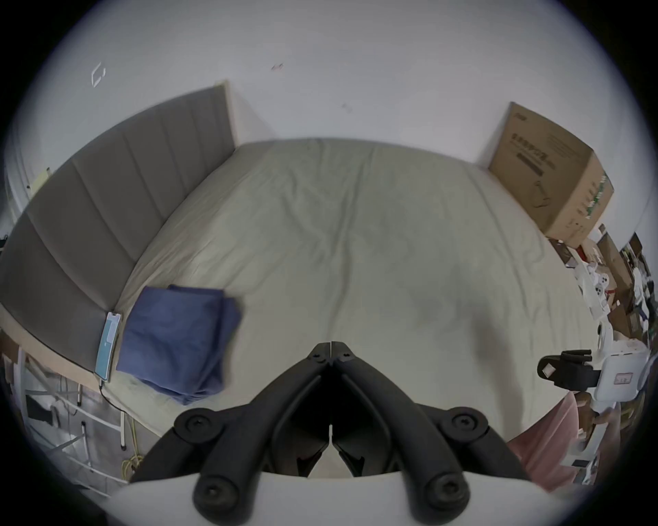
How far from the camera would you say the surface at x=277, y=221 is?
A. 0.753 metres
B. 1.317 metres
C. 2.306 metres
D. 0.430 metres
D.
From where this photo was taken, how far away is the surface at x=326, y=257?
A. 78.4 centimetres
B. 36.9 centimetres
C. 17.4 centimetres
B.
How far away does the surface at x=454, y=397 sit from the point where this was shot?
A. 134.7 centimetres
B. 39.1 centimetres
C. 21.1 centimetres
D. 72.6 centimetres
C.
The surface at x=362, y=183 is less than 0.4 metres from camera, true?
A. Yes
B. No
B.
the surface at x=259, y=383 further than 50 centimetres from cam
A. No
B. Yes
A.
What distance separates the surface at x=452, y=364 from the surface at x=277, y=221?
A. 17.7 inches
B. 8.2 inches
A.
